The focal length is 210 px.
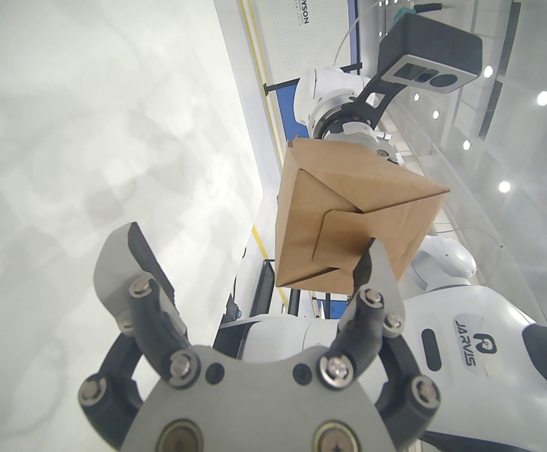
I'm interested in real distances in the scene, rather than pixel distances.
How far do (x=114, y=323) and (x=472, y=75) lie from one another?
0.39m

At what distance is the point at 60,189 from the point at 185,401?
22.0 cm

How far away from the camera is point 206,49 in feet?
1.30

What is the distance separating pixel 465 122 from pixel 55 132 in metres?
6.21

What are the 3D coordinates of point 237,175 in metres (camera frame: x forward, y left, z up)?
(0.545, 0.063, 0.143)

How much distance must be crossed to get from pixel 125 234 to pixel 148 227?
0.654 ft

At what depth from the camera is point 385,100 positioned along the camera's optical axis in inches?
8.17

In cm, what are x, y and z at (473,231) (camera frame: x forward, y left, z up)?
(396.6, -439.3, -4.5)

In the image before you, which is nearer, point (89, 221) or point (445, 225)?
point (89, 221)

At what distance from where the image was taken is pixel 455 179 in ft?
14.20

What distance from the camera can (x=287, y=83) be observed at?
2492mm

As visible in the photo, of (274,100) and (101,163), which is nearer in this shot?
(101,163)

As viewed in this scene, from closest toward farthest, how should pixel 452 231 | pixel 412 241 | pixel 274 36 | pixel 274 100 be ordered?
pixel 412 241 < pixel 274 36 < pixel 274 100 < pixel 452 231

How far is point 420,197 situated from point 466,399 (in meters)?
0.38

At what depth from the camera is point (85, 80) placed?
0.625ft

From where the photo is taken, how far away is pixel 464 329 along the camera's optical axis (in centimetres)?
31.0

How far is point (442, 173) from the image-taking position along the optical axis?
15.300ft

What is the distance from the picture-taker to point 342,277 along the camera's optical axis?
134 millimetres

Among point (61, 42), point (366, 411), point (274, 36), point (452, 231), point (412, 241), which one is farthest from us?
point (452, 231)

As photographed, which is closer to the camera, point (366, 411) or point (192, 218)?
point (366, 411)

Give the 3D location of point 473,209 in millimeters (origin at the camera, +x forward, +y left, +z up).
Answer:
(3943, -4371, 413)

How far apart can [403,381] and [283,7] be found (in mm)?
3028

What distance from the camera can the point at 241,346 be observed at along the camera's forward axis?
2.023ft
